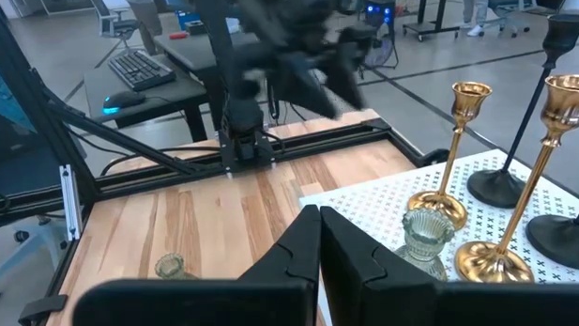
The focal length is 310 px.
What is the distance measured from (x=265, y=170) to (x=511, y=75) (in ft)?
11.819

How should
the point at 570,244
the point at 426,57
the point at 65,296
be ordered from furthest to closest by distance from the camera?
the point at 426,57, the point at 65,296, the point at 570,244

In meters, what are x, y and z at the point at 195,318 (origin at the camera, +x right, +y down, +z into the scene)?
(-0.011, 0.018, 0.035)

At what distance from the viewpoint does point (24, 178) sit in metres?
1.453

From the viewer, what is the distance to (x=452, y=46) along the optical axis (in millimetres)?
4133

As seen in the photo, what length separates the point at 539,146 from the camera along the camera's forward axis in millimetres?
2154

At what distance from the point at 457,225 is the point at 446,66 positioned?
383.3 cm

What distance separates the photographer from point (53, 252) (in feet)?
5.202

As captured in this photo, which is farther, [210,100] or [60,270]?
[210,100]

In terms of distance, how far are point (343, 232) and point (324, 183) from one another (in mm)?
600

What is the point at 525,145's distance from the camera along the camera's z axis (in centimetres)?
219.0

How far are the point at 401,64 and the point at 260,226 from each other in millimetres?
3707

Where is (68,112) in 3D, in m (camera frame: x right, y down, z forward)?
(-0.420, -0.097, 0.582)

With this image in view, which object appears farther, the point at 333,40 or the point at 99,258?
the point at 99,258

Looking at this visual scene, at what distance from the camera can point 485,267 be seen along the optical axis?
286mm

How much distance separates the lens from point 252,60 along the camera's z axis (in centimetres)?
30.2

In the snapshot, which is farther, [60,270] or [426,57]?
[426,57]

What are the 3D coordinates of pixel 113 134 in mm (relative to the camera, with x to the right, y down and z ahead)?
(-361, -58, 626)

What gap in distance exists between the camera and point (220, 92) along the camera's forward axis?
1047 millimetres

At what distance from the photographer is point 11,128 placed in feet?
5.068

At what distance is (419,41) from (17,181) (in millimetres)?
4727

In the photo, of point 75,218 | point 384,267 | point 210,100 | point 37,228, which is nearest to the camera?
point 384,267

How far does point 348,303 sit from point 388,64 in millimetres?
4094
